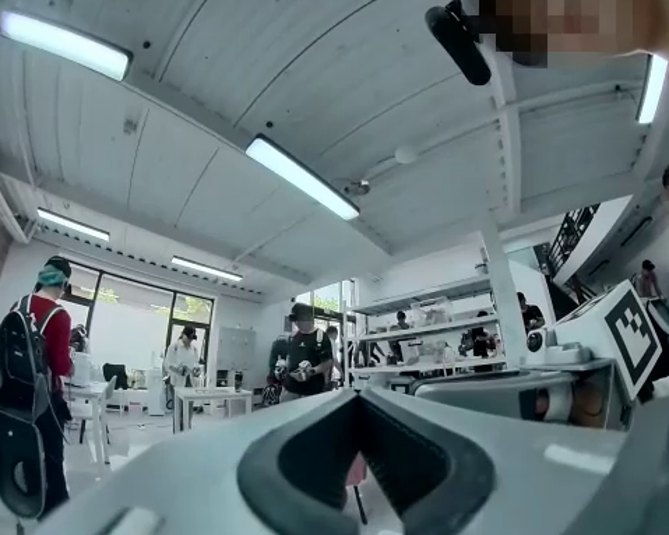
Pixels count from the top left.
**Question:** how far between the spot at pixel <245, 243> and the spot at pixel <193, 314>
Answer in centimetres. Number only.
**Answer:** 271.0

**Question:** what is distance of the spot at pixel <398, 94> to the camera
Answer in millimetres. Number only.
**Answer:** 1321

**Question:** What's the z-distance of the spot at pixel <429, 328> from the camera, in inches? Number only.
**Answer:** 83.0

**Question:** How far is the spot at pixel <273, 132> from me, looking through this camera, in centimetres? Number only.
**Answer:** 164.2

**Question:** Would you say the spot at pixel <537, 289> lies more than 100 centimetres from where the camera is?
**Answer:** Yes

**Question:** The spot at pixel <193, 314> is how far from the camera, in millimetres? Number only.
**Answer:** 4487

